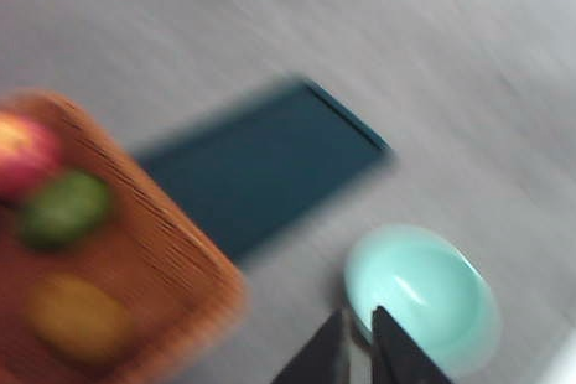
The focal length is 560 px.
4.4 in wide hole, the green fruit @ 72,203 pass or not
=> Yep.
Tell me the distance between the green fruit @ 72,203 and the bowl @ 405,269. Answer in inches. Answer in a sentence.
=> From the green fruit @ 72,203 to the bowl @ 405,269 it is 11.6 in.
